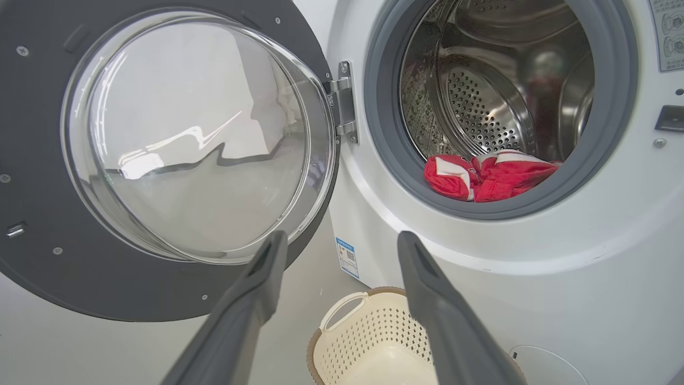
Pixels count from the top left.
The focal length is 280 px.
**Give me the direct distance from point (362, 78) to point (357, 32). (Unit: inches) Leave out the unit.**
2.6

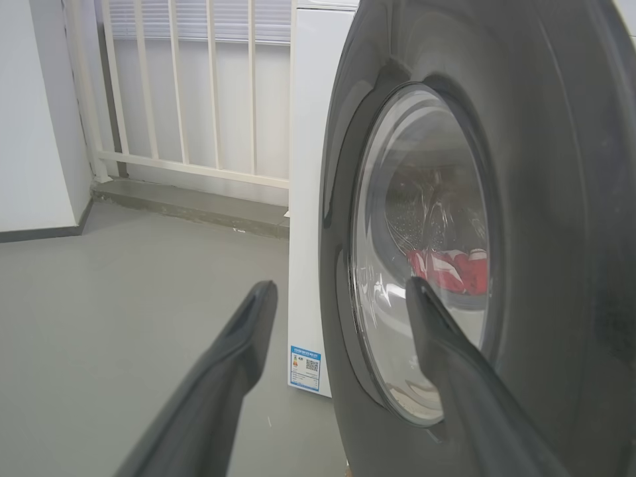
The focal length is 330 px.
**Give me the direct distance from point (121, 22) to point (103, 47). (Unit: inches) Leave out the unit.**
5.8

